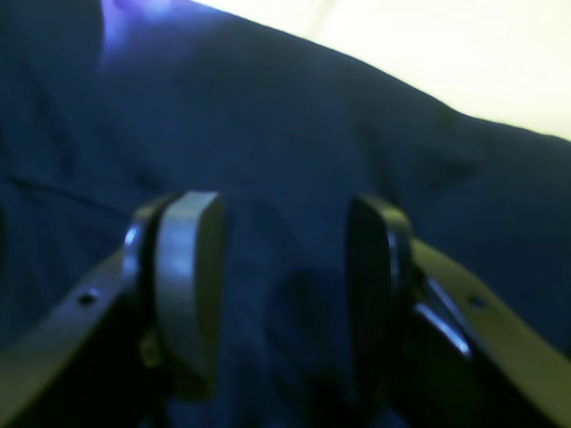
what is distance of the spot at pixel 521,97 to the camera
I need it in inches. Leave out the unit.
7
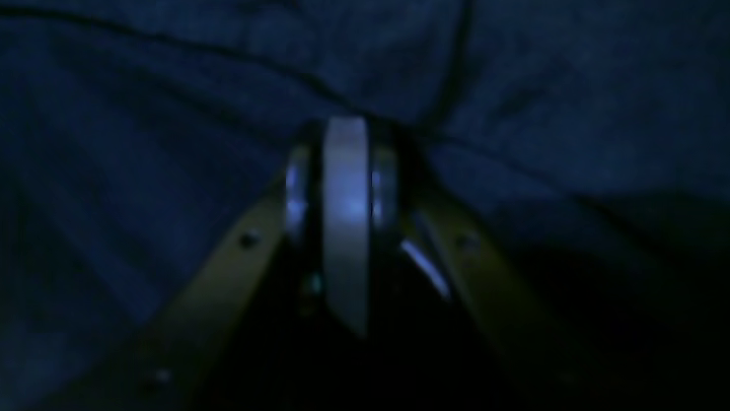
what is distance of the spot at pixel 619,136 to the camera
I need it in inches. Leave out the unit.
4
